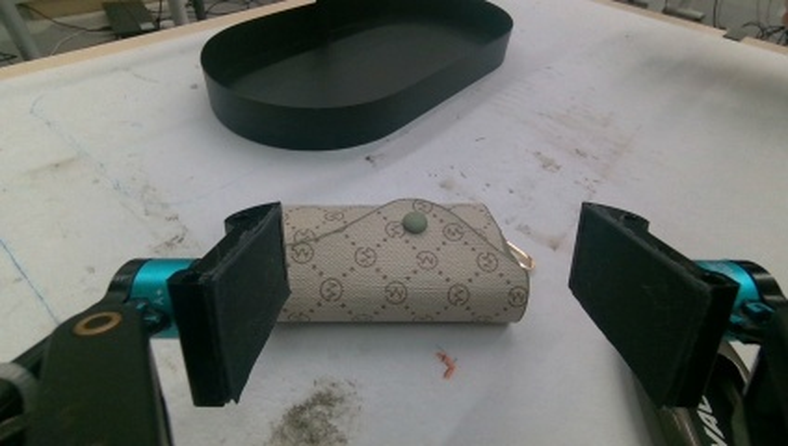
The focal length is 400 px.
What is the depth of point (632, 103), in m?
0.349
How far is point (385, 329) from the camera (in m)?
0.168
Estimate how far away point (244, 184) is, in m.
0.228
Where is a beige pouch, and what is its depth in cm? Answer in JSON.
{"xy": [376, 270], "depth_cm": 15.6}
